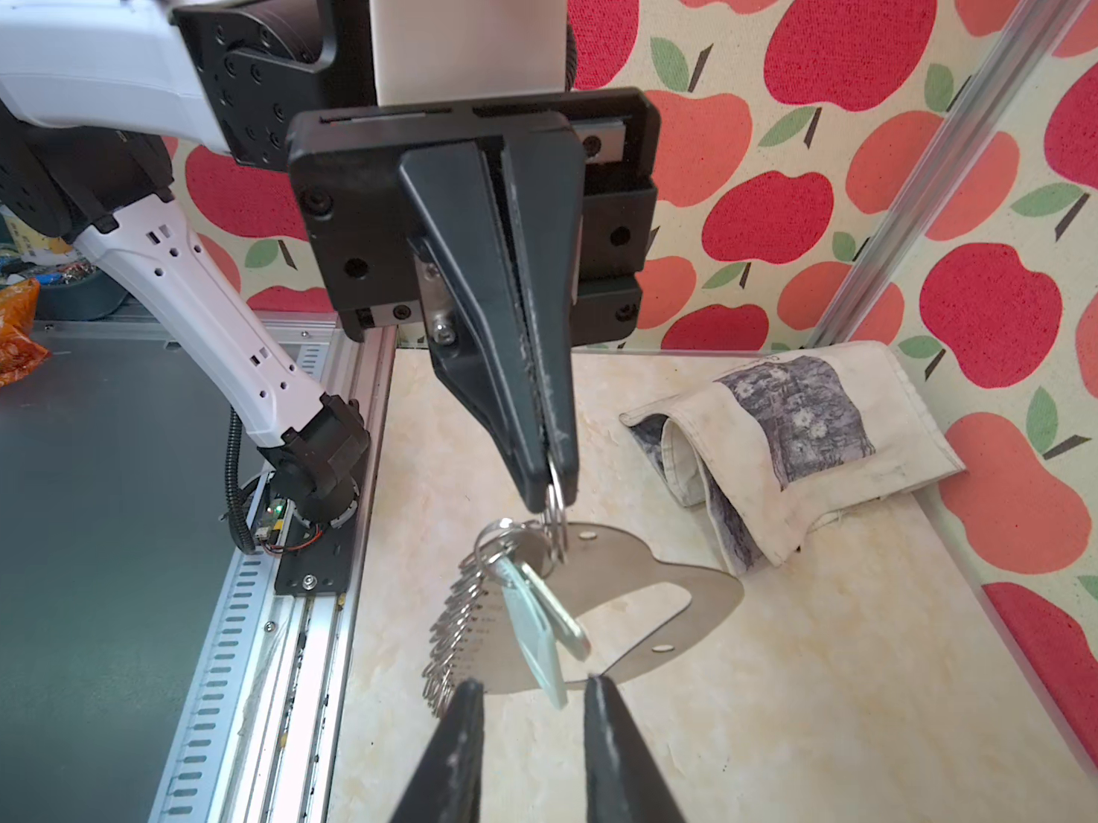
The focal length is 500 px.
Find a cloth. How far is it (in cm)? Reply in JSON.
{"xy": [805, 435], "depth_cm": 62.3}
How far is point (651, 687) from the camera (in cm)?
49.2
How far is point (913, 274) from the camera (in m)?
0.708
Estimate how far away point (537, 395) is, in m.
0.094
